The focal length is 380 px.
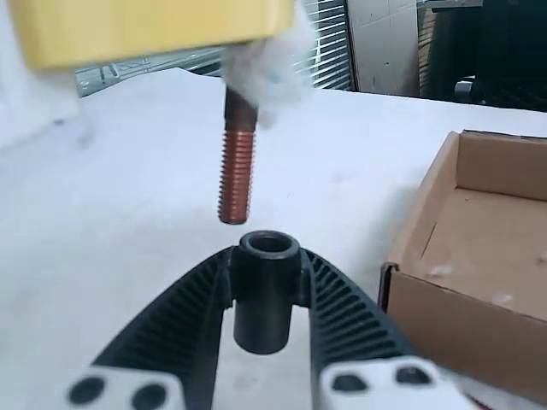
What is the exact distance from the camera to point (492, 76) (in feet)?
2.112

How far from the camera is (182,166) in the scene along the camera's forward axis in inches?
14.05

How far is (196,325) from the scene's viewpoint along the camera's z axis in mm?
89

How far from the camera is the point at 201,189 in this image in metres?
0.315

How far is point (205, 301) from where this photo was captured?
97mm

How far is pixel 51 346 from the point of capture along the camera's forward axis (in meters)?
0.189

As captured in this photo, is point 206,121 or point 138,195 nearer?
point 138,195

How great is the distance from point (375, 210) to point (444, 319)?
12.7 cm

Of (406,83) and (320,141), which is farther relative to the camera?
(406,83)

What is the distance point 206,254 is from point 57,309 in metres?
0.085

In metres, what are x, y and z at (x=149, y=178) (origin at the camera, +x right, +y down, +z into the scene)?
(-0.116, -0.024, 0.341)

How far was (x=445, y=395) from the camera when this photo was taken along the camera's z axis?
0.069m

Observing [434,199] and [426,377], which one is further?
[434,199]

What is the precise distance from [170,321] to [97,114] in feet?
1.684

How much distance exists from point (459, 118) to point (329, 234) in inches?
9.36

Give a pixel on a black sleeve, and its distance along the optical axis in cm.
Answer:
(267, 291), 11.2 cm

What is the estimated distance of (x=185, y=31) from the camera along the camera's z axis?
2.57 inches

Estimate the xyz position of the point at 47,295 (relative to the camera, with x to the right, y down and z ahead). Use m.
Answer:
(-0.133, 0.052, 0.220)
